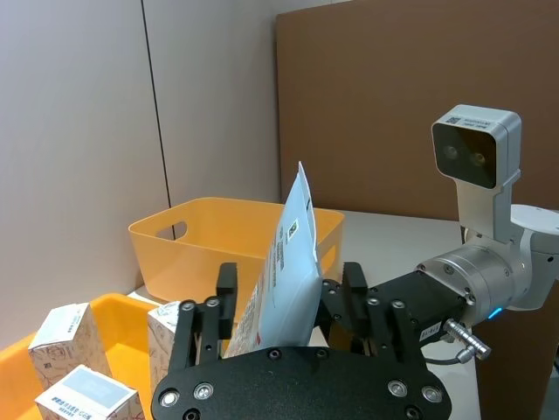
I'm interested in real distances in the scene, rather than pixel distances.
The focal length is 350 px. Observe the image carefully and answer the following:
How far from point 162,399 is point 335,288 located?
0.15 m

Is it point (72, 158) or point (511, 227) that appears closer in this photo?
point (511, 227)

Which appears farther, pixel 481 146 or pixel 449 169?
pixel 449 169

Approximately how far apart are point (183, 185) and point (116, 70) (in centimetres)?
23.2

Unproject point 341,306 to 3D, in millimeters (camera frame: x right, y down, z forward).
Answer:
(41, 62, 224)

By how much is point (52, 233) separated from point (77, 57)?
0.23 m

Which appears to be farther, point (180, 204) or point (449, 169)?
point (180, 204)

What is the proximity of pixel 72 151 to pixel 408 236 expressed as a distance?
647mm

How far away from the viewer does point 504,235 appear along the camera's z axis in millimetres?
246

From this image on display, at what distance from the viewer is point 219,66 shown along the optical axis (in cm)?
72.5

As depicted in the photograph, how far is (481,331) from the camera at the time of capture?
81.9 cm

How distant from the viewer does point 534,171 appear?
2.308 ft

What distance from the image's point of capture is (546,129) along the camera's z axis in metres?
0.67

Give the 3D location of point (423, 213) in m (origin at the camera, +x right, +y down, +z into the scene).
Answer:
(0.358, 0.005, 0.849)

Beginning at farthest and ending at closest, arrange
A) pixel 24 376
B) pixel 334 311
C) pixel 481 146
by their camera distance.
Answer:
pixel 24 376 > pixel 334 311 > pixel 481 146

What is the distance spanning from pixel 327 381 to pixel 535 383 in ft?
3.11

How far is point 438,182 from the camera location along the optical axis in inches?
31.78

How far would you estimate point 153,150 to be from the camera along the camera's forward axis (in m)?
0.58

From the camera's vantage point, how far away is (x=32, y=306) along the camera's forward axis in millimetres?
425

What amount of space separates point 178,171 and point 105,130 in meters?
0.17

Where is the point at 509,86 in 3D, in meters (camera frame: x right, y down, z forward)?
(0.462, -0.251, 0.680)

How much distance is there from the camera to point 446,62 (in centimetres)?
72.3

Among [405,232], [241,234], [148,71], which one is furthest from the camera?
[405,232]
